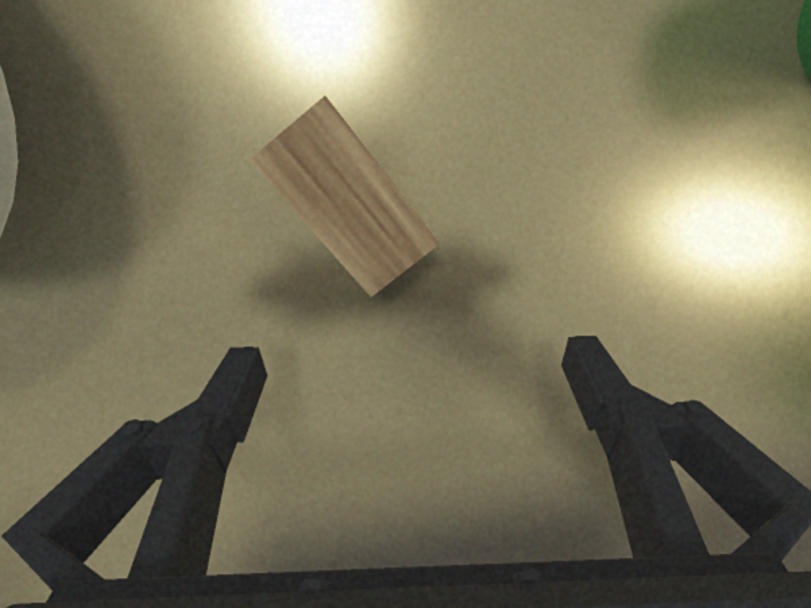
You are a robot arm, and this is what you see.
Query: By how much, and which way, is point (x=548, y=459) off to the side of the gripper? [centimeters]
Result: right 6.7 cm
Query: By how much, and which way, is the block seen at (x=344, y=197) off to the side of the gripper? [centimeters]
Result: left 2.0 cm
Query: By how much, and which way, is point (x=794, y=367) off to the side of the gripper? [centimeters]
Result: right 18.9 cm
